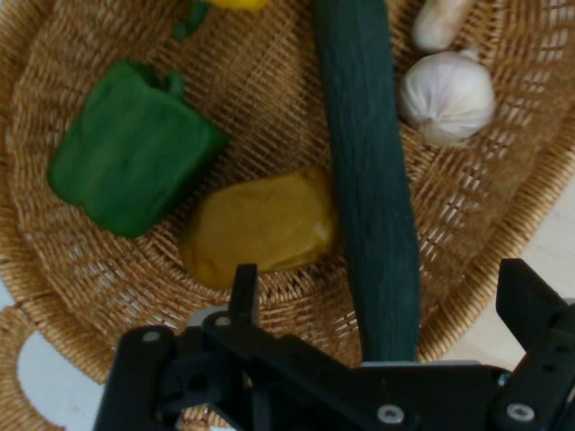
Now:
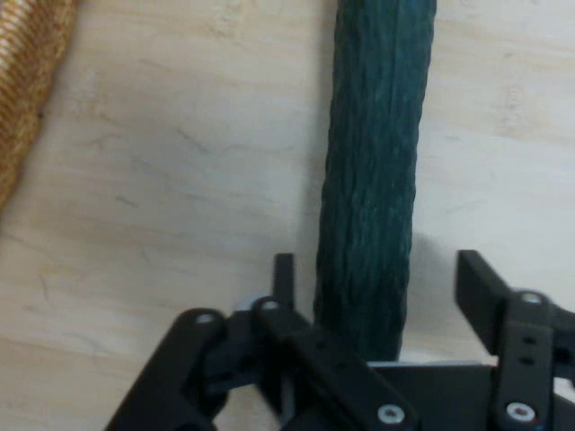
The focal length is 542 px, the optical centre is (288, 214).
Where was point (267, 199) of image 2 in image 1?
out of view
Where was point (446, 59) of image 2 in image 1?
out of view
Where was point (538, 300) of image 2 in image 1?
out of view
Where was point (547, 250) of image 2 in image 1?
out of view
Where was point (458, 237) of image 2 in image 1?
out of view
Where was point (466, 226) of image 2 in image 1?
out of view
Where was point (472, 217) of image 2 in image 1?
out of view
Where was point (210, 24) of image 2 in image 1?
out of view
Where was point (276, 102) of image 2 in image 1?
out of view
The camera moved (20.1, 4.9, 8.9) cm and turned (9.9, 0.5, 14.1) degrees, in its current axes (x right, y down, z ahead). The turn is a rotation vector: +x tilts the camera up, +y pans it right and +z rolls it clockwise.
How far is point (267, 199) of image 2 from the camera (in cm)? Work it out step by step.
Match in image 1: out of view, so can't triangulate
Depth by eye: about 23.7 cm
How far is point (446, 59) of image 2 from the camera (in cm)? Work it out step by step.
Match in image 1: out of view, so can't triangulate
Depth by eye: about 24.7 cm
